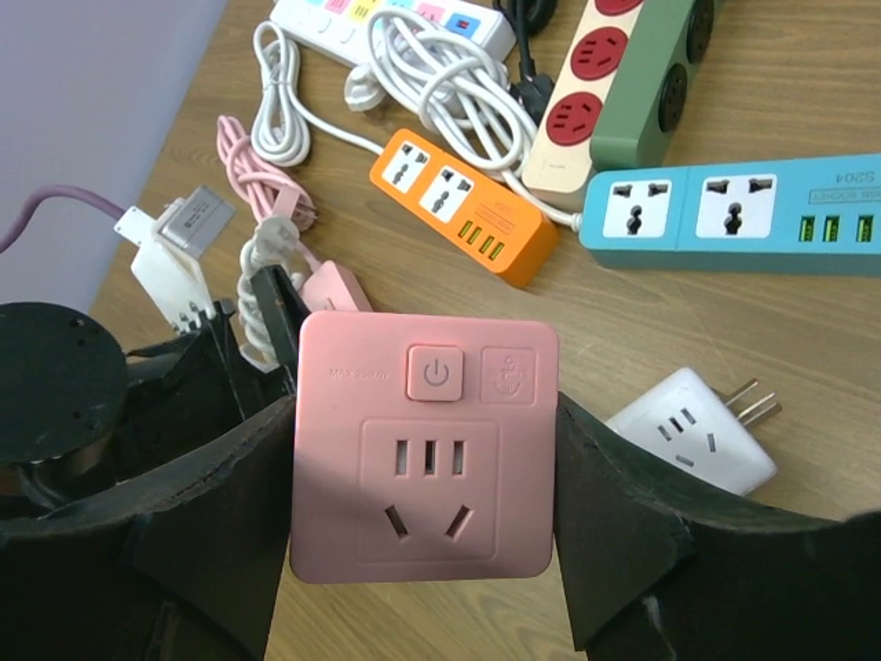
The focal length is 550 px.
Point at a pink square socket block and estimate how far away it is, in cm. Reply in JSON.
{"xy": [427, 413], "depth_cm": 12.1}
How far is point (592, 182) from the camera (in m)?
0.319
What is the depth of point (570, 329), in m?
0.339
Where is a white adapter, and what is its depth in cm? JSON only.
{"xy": [690, 426], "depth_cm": 23.6}
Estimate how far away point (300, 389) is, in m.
0.118
